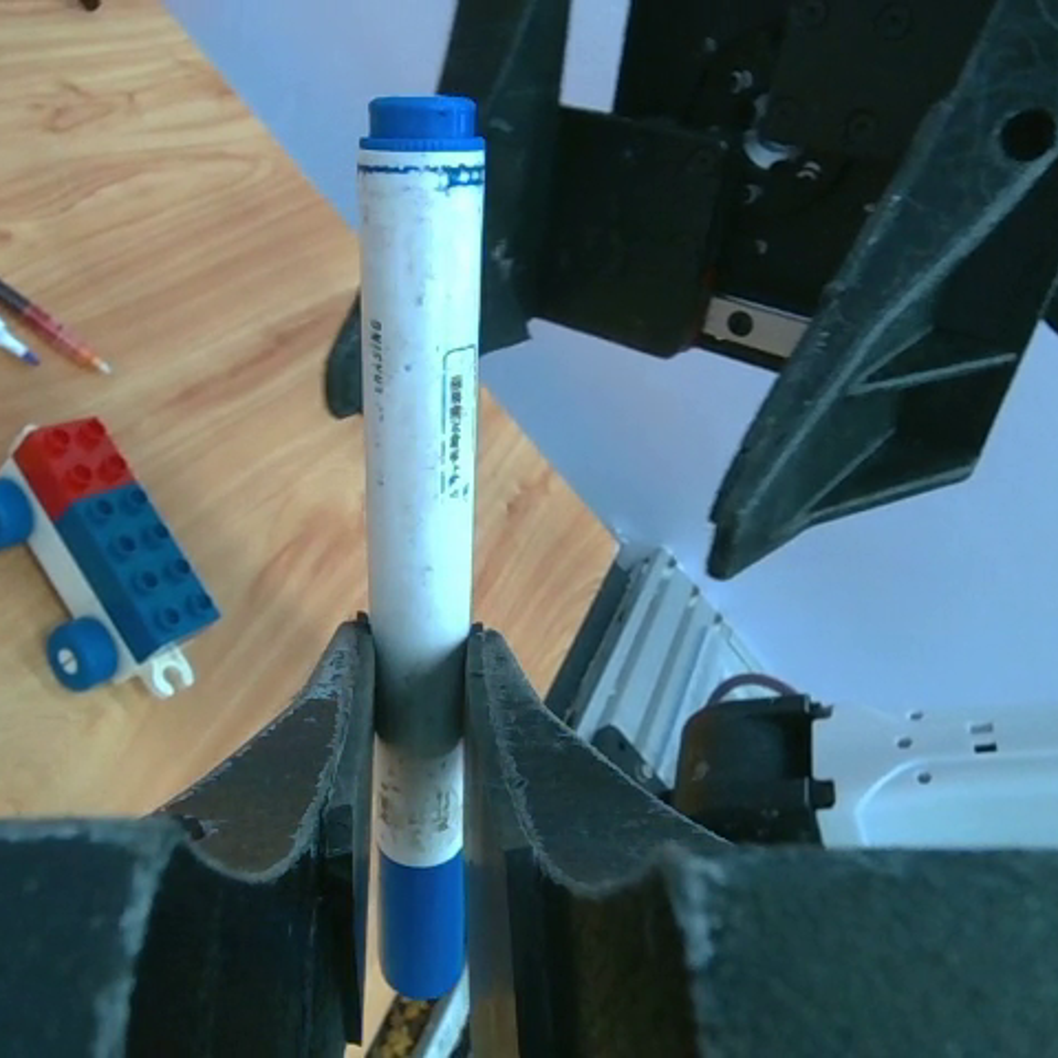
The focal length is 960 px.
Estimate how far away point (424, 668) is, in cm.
13.6
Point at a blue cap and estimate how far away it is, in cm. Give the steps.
Location: (419, 122)
Opposite edges: (371, 123), (474, 123)
Span in the image = 474 - 371 = 103 px
Real span: about 1.2 cm
Distance = focal length * real span / span in the image = 960 * 1.2 / 103 = 11.2 cm
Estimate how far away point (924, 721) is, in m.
0.400
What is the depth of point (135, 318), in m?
0.484
